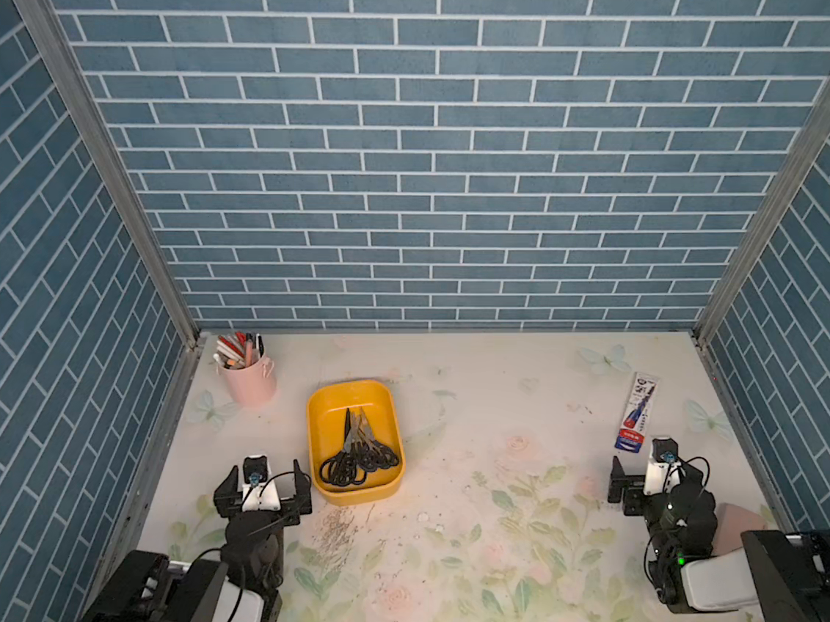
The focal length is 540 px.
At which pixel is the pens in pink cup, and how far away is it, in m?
(239, 350), 1.063 m
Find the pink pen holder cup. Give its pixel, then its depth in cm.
(251, 384), 106.3 cm
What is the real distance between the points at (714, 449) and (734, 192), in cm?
49.1
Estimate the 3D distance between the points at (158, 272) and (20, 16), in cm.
45.5
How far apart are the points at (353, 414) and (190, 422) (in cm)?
32.6
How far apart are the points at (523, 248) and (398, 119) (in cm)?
35.5
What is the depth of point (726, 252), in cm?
112.0
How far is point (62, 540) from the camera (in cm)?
83.4
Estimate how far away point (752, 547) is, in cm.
52.1
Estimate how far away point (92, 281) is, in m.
0.913
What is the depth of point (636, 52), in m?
0.821
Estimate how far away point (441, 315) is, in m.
1.245
